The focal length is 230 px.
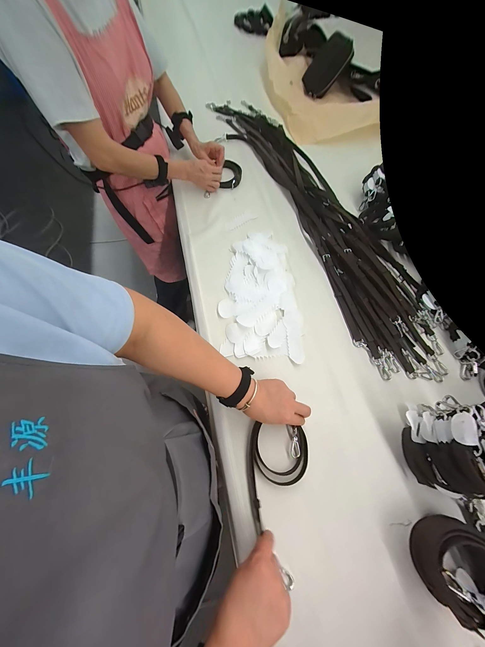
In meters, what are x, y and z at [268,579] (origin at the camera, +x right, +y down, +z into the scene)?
(0.033, 0.328, 0.292)

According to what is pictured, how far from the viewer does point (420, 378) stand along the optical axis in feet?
1.65

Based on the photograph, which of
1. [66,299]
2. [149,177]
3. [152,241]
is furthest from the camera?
[152,241]

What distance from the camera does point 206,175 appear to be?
2.187 ft

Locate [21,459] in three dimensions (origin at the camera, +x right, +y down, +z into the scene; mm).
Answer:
(-114, 70, 117)

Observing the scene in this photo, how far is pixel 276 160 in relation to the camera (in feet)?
2.54

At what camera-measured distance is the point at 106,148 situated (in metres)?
0.53

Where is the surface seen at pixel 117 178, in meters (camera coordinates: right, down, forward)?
(-0.353, -0.411, 0.646)

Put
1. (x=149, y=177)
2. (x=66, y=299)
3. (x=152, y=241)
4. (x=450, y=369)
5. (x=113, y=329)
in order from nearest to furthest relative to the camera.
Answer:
(x=66, y=299) < (x=113, y=329) < (x=450, y=369) < (x=149, y=177) < (x=152, y=241)

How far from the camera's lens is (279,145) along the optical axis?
0.79m

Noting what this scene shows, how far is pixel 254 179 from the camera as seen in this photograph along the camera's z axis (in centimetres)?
73.8

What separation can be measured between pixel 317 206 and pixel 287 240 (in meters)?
0.15

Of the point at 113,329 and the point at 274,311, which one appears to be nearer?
the point at 113,329

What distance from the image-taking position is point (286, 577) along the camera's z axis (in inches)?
14.25

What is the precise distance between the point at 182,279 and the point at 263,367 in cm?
68.1

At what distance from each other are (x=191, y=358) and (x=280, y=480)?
0.934ft

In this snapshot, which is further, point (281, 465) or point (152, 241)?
point (152, 241)

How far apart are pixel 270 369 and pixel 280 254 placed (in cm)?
31.2

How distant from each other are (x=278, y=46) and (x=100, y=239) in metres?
1.54

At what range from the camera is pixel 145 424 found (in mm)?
207

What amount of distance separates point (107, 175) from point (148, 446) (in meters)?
0.75

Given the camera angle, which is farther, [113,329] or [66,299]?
[113,329]

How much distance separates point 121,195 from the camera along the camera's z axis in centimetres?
68.5
